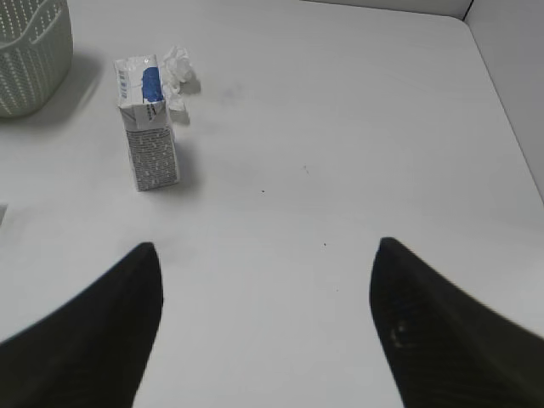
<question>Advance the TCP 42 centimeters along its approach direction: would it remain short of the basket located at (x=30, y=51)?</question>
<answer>No</answer>
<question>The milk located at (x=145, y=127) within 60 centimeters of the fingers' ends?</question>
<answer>Yes</answer>
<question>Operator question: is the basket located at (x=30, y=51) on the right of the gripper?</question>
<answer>No</answer>
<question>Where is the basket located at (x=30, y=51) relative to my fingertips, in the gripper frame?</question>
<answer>20.8 centimeters left, 2.9 centimeters up, 29.8 centimeters forward</answer>
